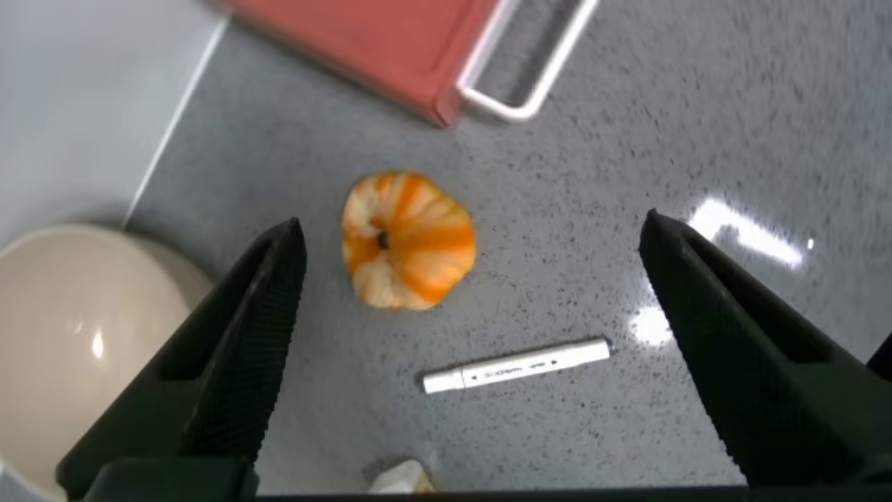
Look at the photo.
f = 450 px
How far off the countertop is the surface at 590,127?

~0.000 meters

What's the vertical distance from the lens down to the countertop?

~0.356 meters

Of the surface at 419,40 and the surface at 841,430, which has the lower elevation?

the surface at 419,40

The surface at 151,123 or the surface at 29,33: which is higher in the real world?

the surface at 29,33

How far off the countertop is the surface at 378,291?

~0.026 meters

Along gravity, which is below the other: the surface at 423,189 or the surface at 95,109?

the surface at 423,189

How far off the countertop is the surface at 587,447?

~0.000 meters

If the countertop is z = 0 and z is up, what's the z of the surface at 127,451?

~0.304 meters

